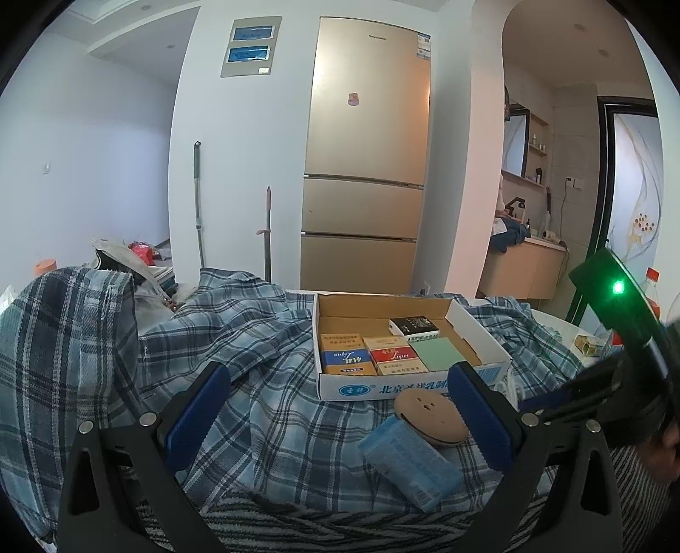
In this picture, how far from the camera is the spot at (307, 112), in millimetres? 1300 millimetres
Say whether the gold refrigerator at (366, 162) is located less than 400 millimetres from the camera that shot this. No
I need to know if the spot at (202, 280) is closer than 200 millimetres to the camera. No
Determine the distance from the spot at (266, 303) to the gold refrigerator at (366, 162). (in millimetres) 827 millimetres
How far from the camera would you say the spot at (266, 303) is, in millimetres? 417 millimetres
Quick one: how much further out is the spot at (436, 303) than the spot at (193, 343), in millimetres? 161 millimetres
